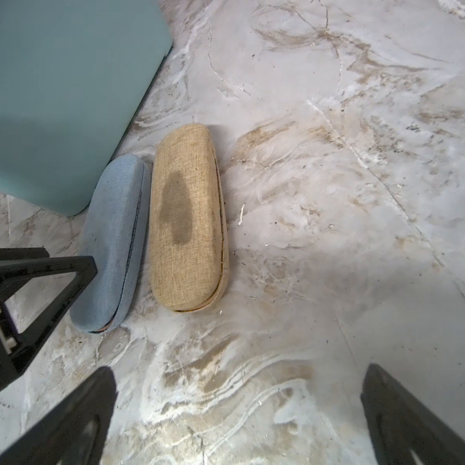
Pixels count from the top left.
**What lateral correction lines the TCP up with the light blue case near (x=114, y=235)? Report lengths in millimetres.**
Left: 109 millimetres

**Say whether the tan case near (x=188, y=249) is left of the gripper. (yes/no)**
Yes

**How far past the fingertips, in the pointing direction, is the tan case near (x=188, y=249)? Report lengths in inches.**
4.1 inches

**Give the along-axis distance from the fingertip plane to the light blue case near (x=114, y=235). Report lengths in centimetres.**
13.5 centimetres

